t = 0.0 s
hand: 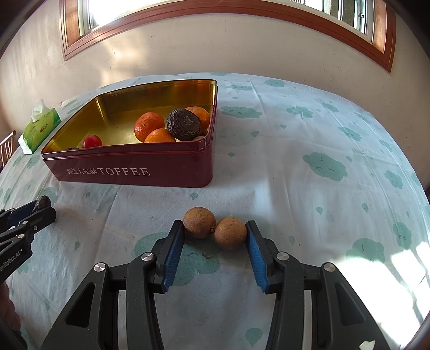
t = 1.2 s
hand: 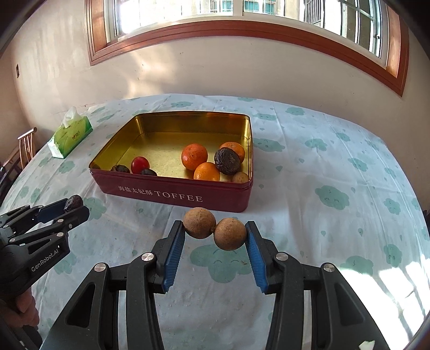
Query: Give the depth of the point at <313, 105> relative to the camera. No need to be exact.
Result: ~51 cm.
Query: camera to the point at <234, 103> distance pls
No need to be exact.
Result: ~44 cm.
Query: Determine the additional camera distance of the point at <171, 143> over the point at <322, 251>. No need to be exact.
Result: ~15 cm.
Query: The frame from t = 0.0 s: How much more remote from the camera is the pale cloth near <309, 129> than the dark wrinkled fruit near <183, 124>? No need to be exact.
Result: ~7 cm.
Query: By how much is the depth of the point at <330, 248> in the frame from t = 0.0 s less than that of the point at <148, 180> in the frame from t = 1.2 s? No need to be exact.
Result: 7 cm.
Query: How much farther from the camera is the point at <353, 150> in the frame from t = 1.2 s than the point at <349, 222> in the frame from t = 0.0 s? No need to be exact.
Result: 18 cm.
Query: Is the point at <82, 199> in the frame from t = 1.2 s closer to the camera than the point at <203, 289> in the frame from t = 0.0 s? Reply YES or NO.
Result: NO.
